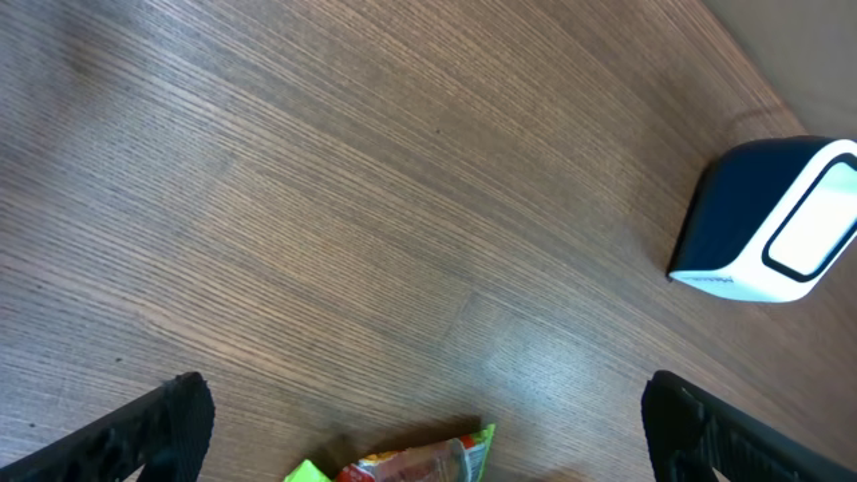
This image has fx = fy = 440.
- Ignoring left-right and up-down, how far ahead of the fingers along the gripper's pointing direction is the green packet at x=447, y=461?
Options: 13.9 in | 6.5 in | 4.4 in | 9.5 in
- 4.4 in
- how far left-right is the green packet at x=447, y=461 relative to the hand
- right by 0.5 in
